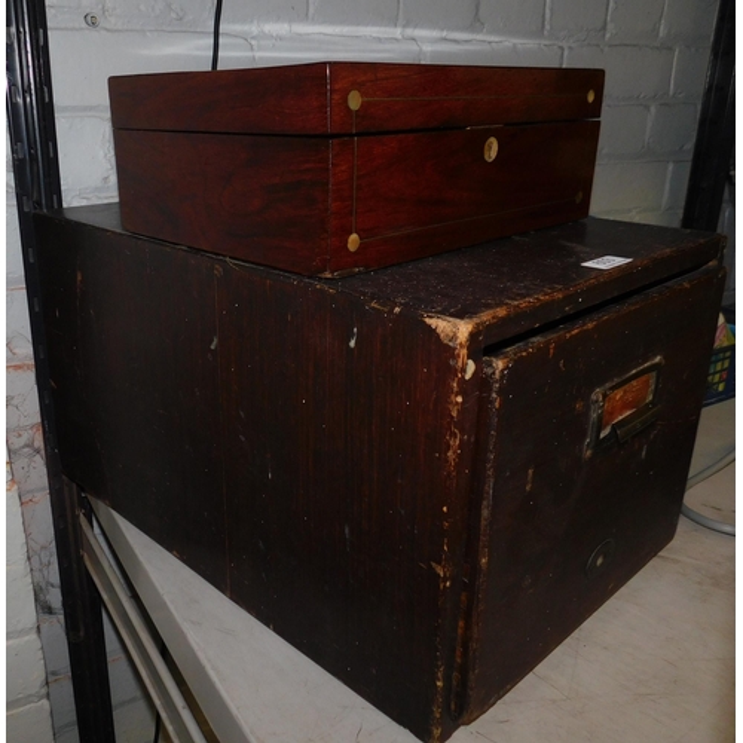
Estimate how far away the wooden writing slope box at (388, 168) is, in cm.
60.0
